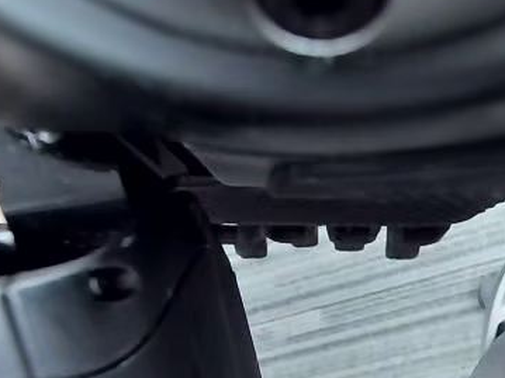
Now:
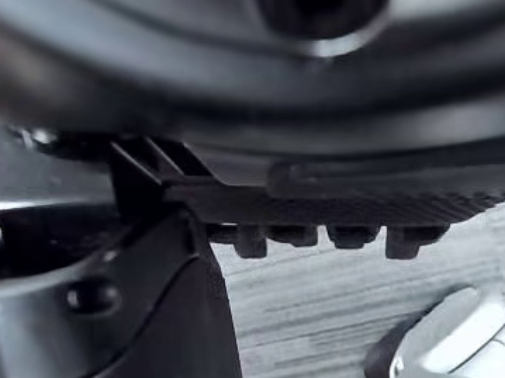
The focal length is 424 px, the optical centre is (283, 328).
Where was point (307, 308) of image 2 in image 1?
[318, 280]
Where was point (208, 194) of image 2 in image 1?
on the gripper
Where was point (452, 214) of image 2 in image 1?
on the gripper
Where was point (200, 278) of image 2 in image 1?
on the gripper
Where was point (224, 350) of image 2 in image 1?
on the gripper
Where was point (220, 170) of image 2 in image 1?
on the gripper
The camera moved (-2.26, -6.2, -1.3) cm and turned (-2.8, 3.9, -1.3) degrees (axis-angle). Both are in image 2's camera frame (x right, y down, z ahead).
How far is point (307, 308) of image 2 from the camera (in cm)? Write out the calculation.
In image 1: (318, 280)
Lens distortion: small
With the camera's turn undone = (318, 280) rotated by (2.8, -3.9, 1.3) degrees = (291, 260)
Parallax in y = 260 - 308 = -48 px
Pixels from centre = 260 - 328 = -68 px
Depth = (focal length × move down - pixels from centre × move ahead) / parallax = (424 × (-6.2) - (-68) × (-1.3)) / (-48) = (-2628.8 - 88.4) / (-48) = -2717.2 / (-48) = 56.6 cm
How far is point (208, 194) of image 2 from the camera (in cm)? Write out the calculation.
In image 1: it moves with the camera, so can't triangulate
Depth ≈ 7.3 cm
